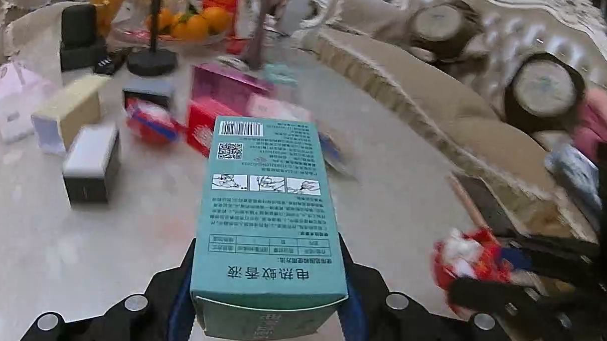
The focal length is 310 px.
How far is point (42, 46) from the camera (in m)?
0.59
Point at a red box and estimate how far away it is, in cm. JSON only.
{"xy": [203, 110], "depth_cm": 32.4}
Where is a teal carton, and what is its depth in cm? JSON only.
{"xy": [266, 274], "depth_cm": 8.5}
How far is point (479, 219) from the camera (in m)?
0.32
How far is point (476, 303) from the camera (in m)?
0.12
